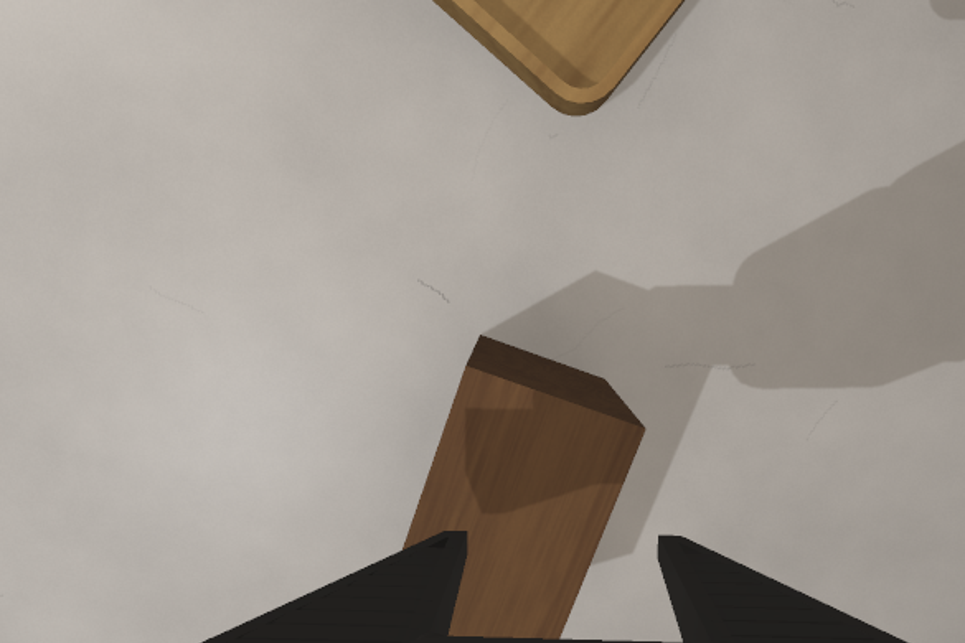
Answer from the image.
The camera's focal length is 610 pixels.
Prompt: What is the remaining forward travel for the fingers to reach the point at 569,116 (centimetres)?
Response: ~8.1 cm.

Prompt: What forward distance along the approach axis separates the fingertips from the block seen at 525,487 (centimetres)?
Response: ~1.4 cm.

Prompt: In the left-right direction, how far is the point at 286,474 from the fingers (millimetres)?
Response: 94 mm to the left.

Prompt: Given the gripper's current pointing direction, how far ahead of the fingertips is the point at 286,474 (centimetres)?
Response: ~7.5 cm.

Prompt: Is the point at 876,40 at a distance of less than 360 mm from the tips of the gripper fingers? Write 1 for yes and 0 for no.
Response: 1

